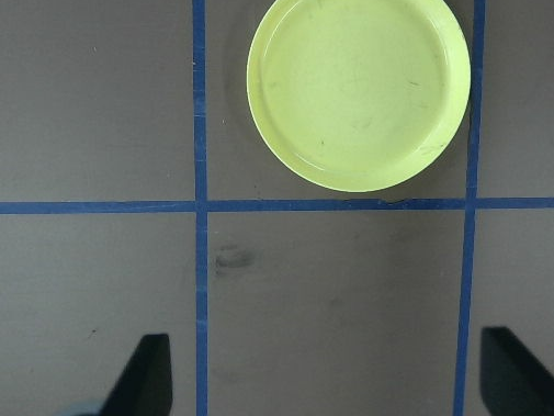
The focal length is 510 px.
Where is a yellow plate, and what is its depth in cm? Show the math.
Location: (358, 65)
Opposite edges: (247, 77), (468, 77)
Apparent size = 468 − 247 = 221 px
True size ≈ 18.7 cm
Depth = focal length × true size ÷ apparent size = 510 × 18.7 ÷ 221 = 43.2 cm
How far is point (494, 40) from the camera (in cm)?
44.0
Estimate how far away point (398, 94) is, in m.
0.44
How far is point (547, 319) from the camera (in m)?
0.48
